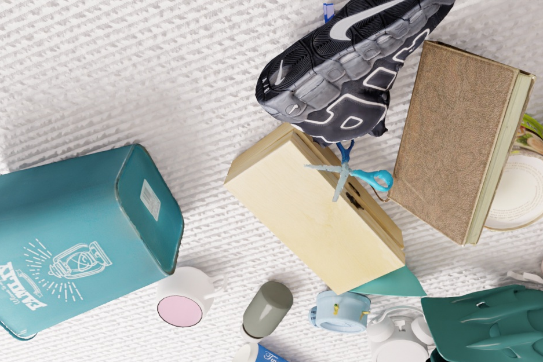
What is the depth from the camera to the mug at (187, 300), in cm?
84.0
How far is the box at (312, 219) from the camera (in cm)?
74.0
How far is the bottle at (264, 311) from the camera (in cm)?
87.5
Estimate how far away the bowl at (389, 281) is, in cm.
81.3
